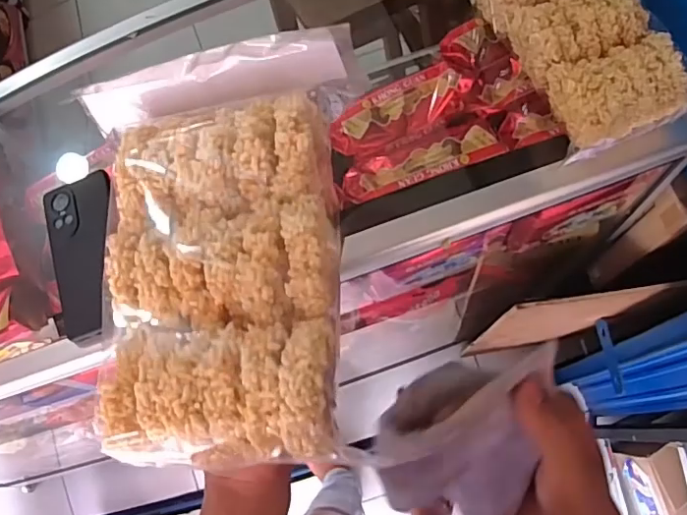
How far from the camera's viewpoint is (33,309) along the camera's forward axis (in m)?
0.613

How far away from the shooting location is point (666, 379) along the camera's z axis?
0.957 metres

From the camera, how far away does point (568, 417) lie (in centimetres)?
31.6

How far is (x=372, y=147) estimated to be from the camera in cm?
66.3

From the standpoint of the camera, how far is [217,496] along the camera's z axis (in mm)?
372

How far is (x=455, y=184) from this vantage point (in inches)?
21.64

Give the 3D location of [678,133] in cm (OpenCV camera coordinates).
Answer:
(34.2, -12.5, 53.6)

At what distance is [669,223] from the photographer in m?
0.739

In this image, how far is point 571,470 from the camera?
0.308 metres

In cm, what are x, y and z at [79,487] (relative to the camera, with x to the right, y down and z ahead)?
(-76.8, 68.1, 156.9)

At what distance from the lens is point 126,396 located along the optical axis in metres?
0.317

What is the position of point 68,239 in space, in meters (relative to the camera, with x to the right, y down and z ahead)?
(-0.271, -0.020, 0.553)
